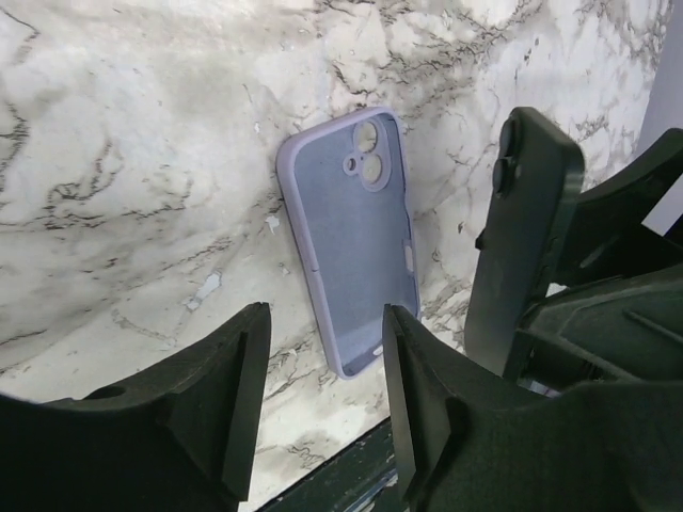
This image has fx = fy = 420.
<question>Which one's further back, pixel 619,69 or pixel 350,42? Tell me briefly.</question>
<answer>Looks like pixel 619,69.</answer>
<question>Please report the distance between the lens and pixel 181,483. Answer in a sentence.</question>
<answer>It's roughly 6.9 centimetres from the lens.</answer>
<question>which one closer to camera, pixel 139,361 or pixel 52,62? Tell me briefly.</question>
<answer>Going with pixel 52,62.</answer>
